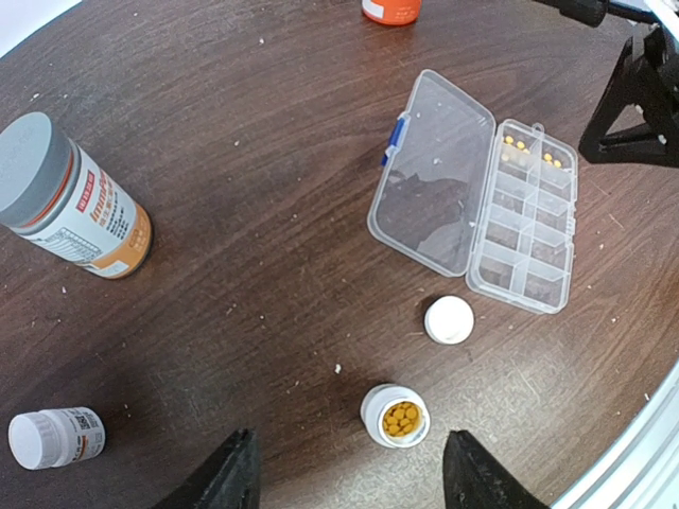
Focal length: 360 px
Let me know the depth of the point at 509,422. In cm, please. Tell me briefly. The range from the camera to the point at 509,422 is 18.4 centimeters.
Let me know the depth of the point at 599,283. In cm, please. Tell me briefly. The range from the camera to the point at 599,283 is 21.1 centimeters.
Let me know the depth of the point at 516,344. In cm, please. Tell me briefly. The range from the camera to the point at 516,344 is 19.8 centimeters.
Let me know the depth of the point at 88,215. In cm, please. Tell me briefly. The range from the camera to the point at 88,215 is 13.9 centimeters.
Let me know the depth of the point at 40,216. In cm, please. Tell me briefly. The range from the camera to the point at 40,216 is 11.3 centimeters.
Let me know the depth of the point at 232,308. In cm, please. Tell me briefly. The range from the camera to the point at 232,308 is 19.7 centimeters.
